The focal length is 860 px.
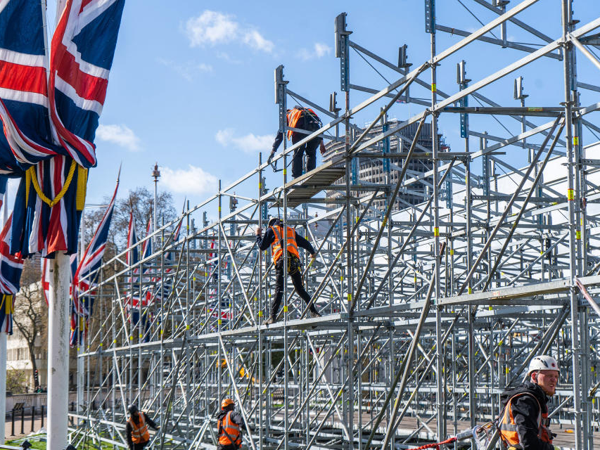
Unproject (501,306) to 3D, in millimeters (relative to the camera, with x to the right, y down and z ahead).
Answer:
(3316, 1346, 14063)

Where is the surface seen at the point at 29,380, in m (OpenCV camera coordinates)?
(-18.21, 10.48, 57.82)

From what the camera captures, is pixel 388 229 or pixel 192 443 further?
pixel 192 443

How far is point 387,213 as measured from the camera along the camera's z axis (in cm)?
1088

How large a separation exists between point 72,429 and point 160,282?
5.73m

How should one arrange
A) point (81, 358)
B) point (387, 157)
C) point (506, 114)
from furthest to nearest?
point (81, 358), point (387, 157), point (506, 114)

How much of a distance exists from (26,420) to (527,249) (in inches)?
1006

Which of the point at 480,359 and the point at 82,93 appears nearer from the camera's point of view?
the point at 82,93

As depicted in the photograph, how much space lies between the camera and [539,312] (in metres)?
12.6

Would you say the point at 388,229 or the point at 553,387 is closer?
the point at 553,387

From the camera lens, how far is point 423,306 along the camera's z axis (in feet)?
34.4

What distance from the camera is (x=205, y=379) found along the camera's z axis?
23628mm

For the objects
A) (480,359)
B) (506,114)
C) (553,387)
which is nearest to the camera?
(553,387)

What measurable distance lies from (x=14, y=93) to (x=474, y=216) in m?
10.6

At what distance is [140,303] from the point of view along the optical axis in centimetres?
2291

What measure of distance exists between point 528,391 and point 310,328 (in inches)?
299

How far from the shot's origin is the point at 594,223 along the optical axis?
60.4 ft

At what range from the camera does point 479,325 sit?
14.9 meters

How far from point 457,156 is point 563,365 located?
8.67 meters

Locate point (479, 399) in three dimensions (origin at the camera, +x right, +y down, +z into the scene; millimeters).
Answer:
(4065, 3961, 19410)

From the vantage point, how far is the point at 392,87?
35.1 ft

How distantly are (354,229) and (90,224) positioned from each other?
3531 centimetres

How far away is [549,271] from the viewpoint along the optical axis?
1664 cm
